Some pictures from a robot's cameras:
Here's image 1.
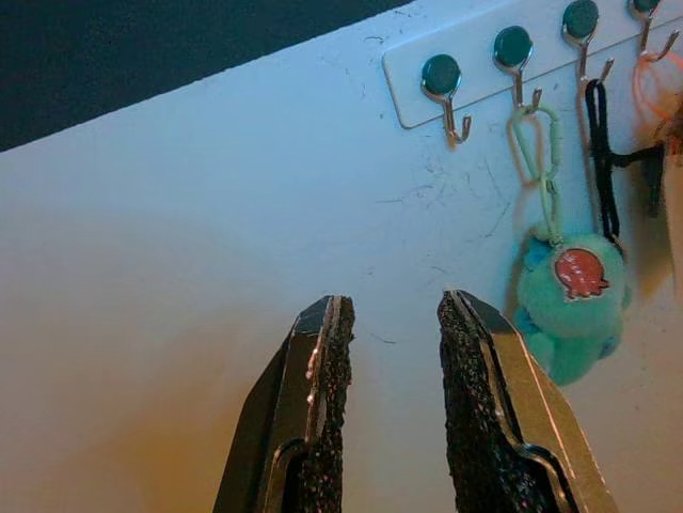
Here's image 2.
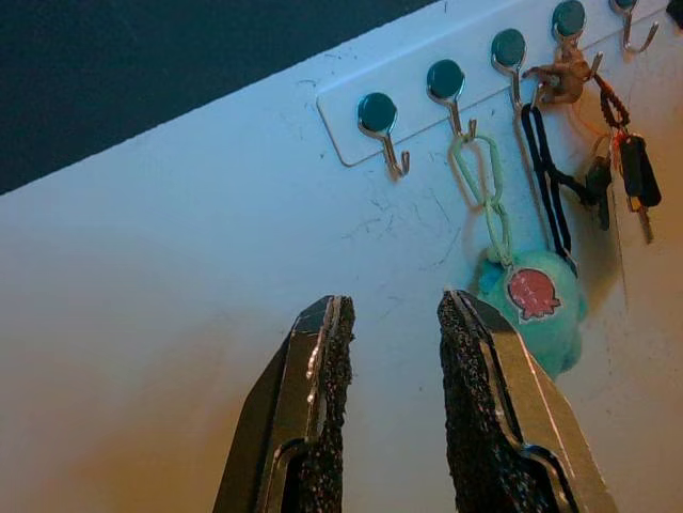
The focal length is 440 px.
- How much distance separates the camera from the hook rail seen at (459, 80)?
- About 219 mm.
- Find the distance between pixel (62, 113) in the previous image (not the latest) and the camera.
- About 179 mm.
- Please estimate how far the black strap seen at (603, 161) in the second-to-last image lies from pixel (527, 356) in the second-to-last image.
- About 212 mm.
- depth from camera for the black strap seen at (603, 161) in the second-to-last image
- About 243 mm.
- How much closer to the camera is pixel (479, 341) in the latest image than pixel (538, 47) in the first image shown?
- 134 mm.
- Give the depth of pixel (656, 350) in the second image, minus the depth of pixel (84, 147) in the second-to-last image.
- 128 mm.
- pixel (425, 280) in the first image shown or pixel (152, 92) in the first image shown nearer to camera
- Pixel (152, 92) in the first image shown.
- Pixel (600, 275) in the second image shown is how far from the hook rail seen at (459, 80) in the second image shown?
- About 159 mm.
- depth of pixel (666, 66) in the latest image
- About 259 mm.
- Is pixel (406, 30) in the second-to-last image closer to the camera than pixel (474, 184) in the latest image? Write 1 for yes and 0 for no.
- 1
